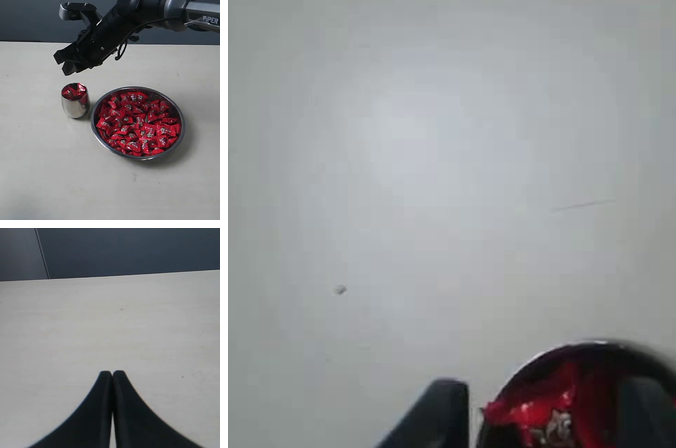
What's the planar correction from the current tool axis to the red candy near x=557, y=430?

0.2in to the right, then 1.6in down

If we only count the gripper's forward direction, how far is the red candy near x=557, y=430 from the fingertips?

2.2in

